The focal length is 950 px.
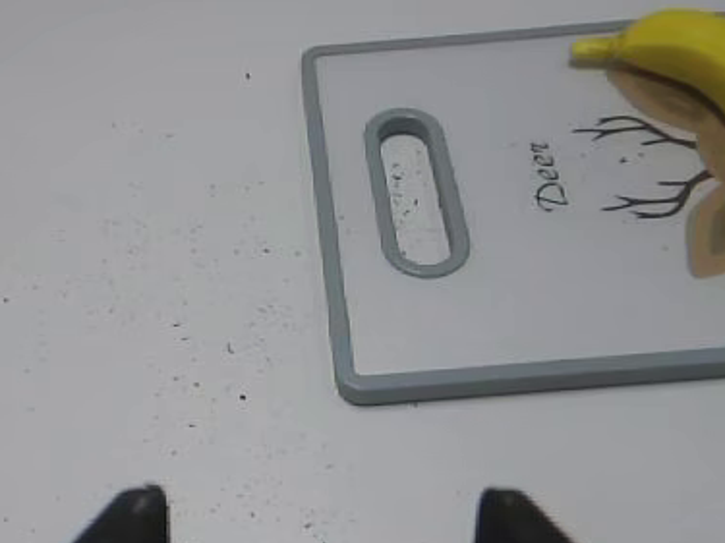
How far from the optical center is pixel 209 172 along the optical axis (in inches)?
18.29

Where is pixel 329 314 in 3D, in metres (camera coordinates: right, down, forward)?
(-0.014, 0.018, 0.406)

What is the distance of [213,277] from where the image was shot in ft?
1.386

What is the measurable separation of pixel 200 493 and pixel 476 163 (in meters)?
0.208

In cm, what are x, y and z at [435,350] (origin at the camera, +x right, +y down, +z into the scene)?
(3.0, 3.3, 39.1)

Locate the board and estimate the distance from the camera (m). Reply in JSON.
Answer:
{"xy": [608, 319], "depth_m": 0.401}

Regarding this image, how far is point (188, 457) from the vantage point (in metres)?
0.365

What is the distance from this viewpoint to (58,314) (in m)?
0.409

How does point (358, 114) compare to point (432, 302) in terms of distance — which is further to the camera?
point (358, 114)

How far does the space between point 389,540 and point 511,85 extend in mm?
253

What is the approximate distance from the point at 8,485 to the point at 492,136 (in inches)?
10.79

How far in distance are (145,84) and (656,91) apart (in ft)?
0.861

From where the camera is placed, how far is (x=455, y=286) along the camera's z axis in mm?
413

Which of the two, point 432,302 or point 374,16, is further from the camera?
point 374,16

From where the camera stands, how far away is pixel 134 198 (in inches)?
17.85

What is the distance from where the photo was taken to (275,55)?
521 mm

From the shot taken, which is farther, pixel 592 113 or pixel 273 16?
pixel 273 16

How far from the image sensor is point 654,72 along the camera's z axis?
1.627 feet
